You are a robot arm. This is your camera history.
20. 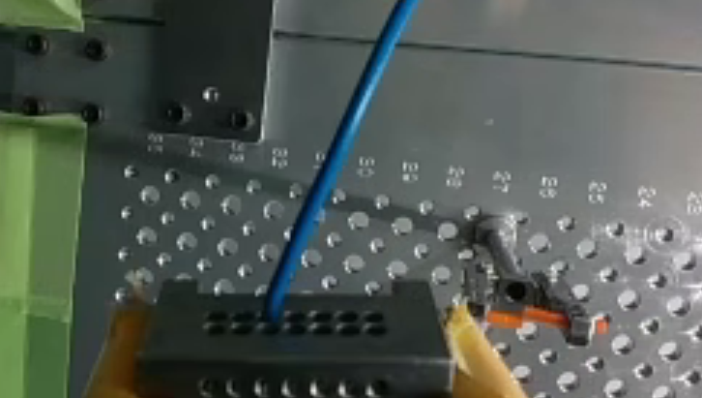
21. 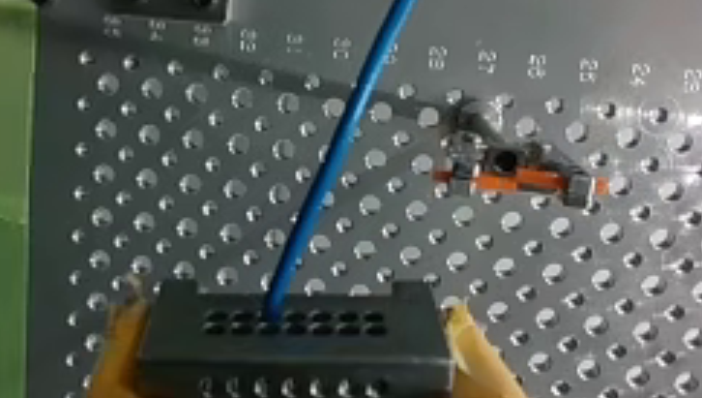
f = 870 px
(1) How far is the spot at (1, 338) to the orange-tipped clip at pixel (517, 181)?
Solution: around 0.288m
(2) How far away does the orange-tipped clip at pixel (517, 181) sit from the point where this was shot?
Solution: around 0.211m
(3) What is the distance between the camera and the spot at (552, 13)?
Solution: around 0.360m
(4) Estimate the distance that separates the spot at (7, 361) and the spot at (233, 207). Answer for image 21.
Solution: around 0.135m
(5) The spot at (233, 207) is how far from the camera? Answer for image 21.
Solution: around 0.383m
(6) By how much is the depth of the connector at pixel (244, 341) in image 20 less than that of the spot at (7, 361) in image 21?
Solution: 0.286m
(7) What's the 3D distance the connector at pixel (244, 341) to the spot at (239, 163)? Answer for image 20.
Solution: around 0.289m
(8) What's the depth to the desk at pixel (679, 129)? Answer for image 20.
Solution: around 0.382m
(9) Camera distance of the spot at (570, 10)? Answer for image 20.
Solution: around 0.382m
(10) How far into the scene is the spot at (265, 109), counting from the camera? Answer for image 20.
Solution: around 0.398m
